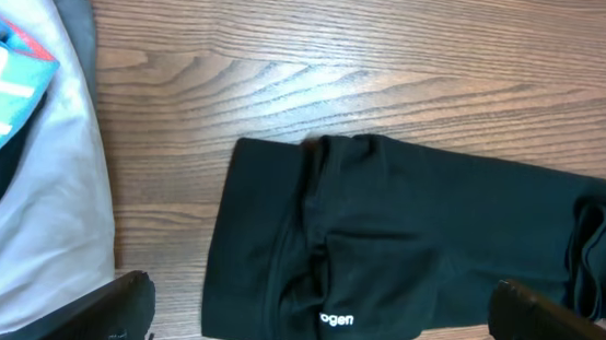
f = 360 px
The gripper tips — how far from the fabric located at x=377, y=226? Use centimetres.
about 25 centimeters
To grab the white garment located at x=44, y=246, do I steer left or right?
left
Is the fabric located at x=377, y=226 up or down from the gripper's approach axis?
down
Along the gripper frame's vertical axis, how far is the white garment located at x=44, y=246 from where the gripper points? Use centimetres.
7 centimeters down
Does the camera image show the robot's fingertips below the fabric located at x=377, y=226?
yes
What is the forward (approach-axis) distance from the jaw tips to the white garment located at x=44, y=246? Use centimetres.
about 11 centimeters
